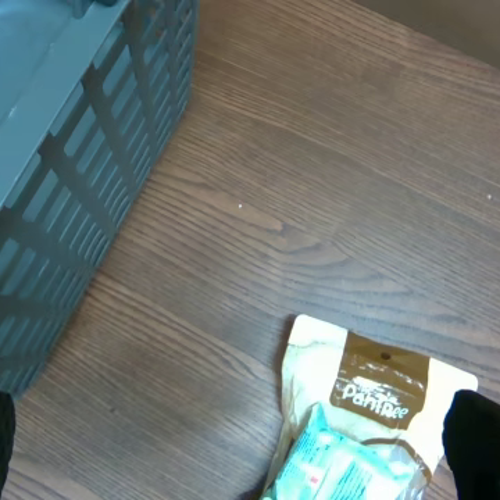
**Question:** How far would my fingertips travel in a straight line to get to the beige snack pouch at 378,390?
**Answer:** 29.7 centimeters

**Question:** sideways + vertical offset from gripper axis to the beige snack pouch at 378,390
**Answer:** right 12.2 centimeters and down 18.3 centimeters

